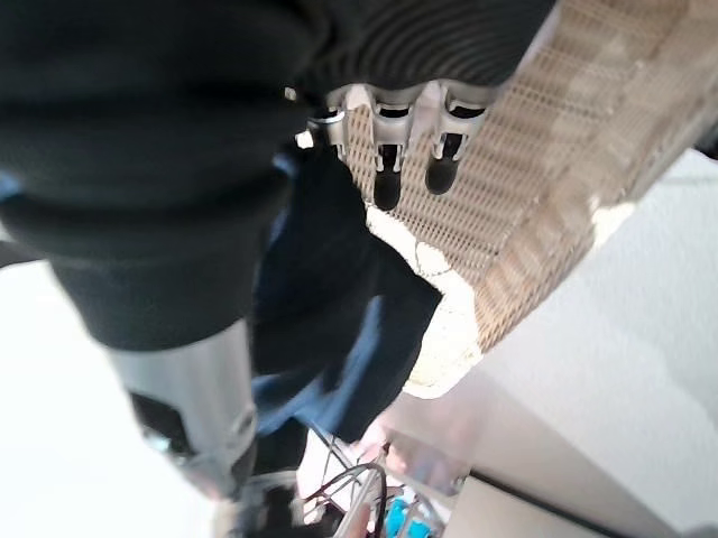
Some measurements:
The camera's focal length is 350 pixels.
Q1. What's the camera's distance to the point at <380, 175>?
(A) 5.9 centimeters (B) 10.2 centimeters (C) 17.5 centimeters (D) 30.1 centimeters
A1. C

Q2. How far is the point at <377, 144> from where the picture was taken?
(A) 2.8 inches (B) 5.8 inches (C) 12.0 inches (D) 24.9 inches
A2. B

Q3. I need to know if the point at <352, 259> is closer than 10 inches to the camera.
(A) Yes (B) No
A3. A

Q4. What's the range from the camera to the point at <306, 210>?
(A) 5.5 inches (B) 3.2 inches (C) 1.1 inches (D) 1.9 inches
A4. A

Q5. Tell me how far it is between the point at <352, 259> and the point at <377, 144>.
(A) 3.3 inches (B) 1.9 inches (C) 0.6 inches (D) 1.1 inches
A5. B

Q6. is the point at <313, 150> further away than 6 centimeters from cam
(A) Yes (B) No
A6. A

